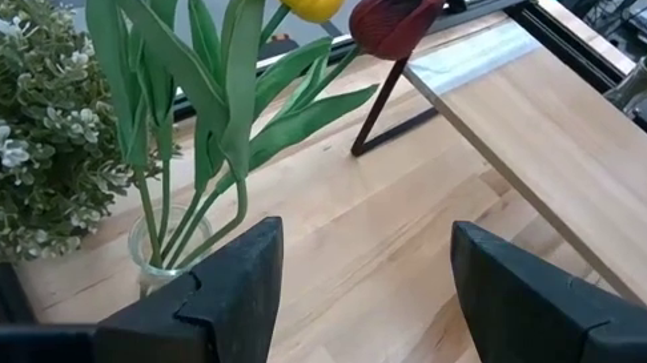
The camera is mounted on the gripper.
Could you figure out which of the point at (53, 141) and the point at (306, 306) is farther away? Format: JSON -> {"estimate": "point at (306, 306)"}
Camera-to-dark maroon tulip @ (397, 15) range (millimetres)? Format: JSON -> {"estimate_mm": 187}
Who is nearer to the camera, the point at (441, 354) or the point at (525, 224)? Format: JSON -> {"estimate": "point at (441, 354)"}
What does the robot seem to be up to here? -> The open gripper seems to be hovering near some tulips in a glass container, perhaps about to handle them, though nothing is being held yet.
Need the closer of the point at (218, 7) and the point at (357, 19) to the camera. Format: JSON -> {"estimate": "point at (357, 19)"}
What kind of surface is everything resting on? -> Things are resting on a light wooden surface with a visible plank pattern.
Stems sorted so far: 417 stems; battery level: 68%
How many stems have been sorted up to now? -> So far, 417 stems have been sorted.
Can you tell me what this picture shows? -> An open dark gripper reaches over a light wooden surface with tulips in a clear glass container, a leafy plant on the left, and a raised wooden board with a dark metal leg on the right.
